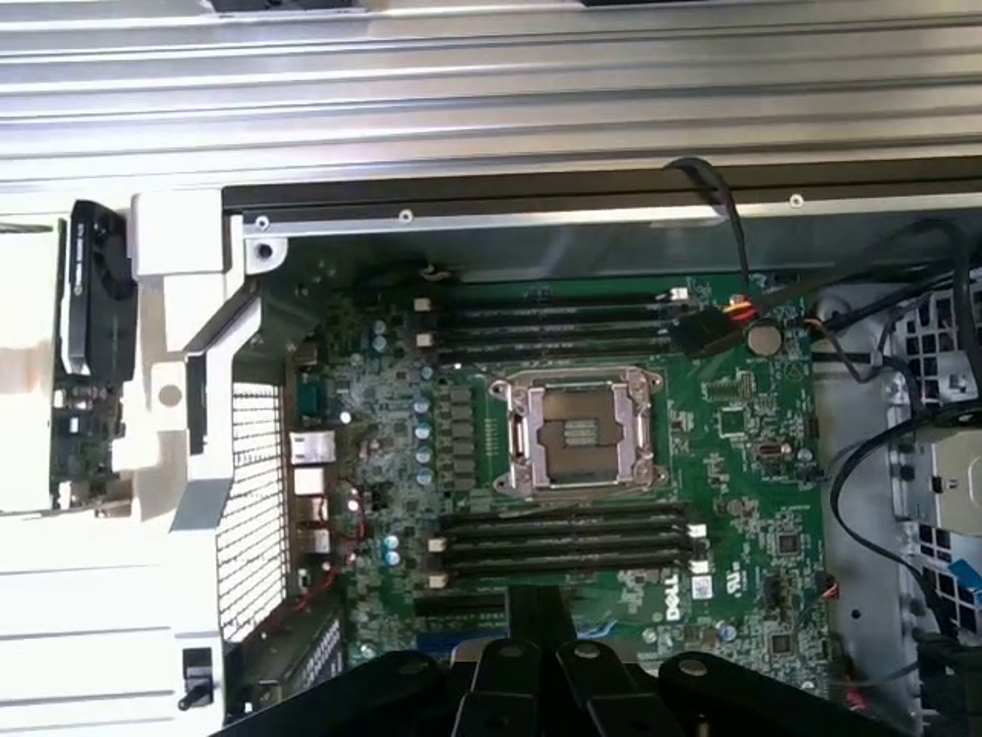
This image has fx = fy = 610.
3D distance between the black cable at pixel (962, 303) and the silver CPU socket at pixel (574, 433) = 20 centimeters
